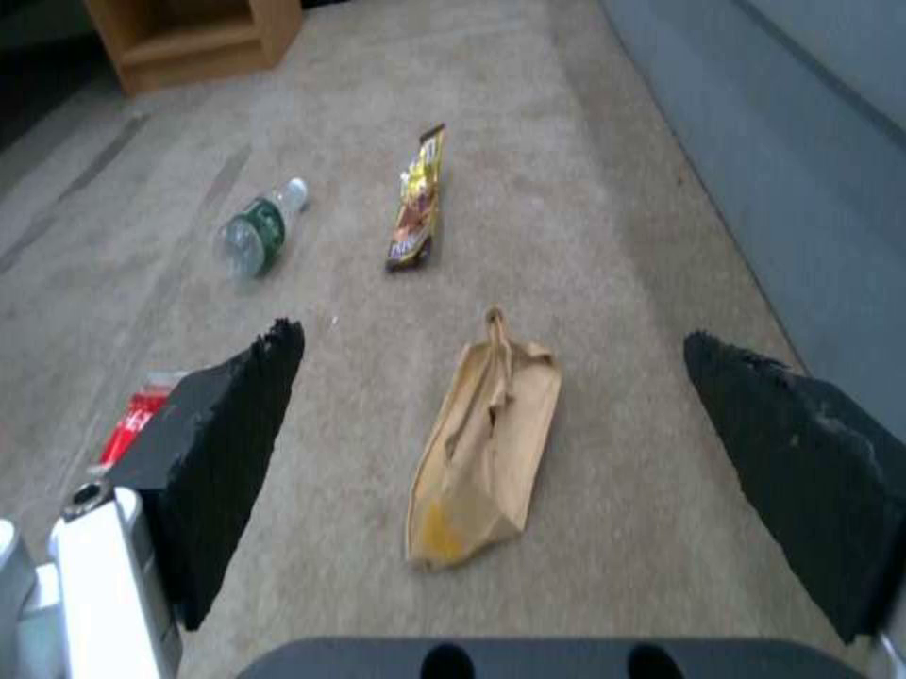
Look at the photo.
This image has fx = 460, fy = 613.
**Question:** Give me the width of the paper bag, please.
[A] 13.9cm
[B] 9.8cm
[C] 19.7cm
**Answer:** [B] 9.8cm

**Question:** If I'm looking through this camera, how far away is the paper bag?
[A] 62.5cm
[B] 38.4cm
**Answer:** [B] 38.4cm

